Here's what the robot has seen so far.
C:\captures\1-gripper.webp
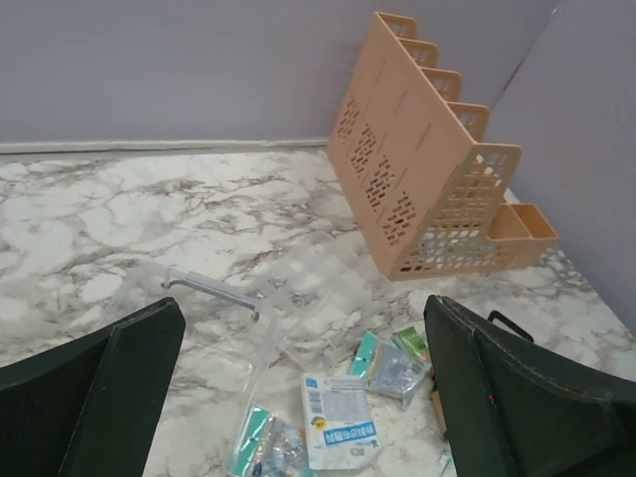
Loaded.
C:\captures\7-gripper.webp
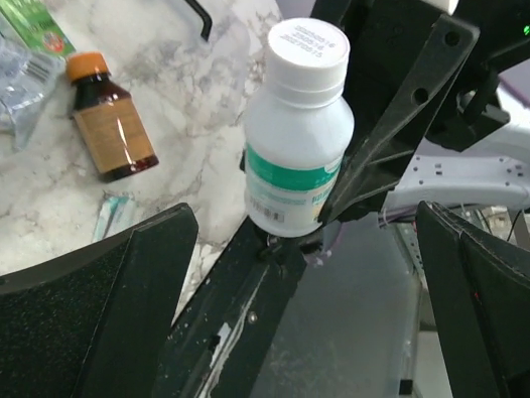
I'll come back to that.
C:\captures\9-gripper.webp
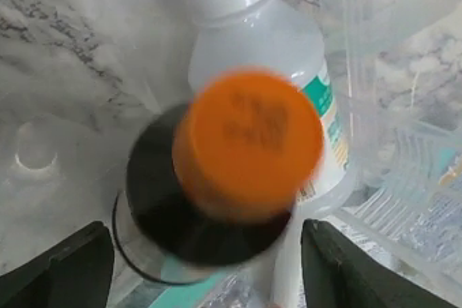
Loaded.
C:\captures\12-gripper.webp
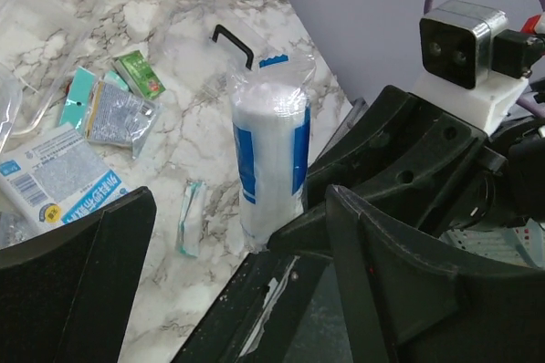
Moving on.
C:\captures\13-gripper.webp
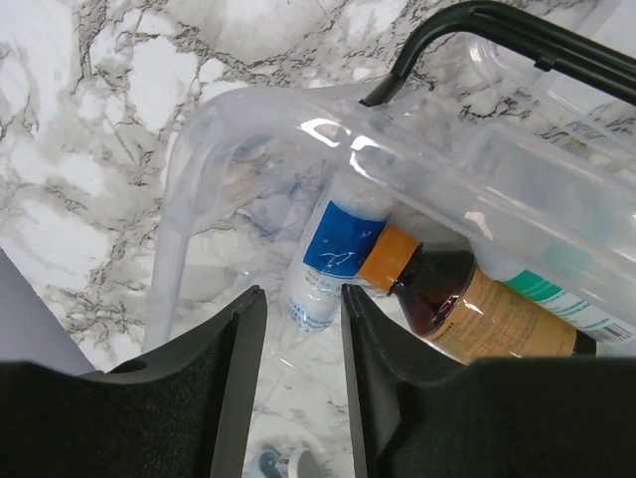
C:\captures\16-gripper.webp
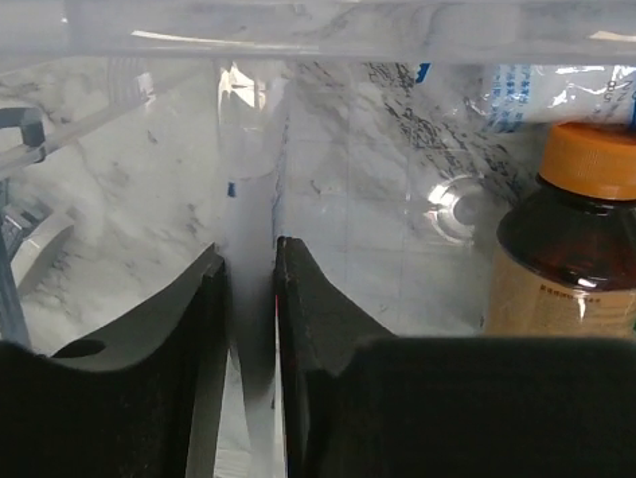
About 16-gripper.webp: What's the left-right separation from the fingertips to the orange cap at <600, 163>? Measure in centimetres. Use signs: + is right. 9.5
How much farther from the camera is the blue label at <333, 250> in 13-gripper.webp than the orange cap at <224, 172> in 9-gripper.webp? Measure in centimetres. 8.2
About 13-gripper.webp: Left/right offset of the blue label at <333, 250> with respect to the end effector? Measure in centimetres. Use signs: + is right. 1.3
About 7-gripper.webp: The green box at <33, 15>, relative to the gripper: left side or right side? left
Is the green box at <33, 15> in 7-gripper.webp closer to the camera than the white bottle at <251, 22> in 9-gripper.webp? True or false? false
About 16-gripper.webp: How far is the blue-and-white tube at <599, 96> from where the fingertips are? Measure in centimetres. 10.2
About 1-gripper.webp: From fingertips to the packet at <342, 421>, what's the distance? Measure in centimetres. 39.3
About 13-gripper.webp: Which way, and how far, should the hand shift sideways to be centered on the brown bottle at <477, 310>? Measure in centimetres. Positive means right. 7.0
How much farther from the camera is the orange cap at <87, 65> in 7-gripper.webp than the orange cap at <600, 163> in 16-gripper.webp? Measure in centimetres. 15.4
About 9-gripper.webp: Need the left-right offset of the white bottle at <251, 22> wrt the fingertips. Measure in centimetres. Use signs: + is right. 1.4
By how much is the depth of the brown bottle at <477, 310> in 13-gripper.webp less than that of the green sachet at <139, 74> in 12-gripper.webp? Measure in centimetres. 25.6
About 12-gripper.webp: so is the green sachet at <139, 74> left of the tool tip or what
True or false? true
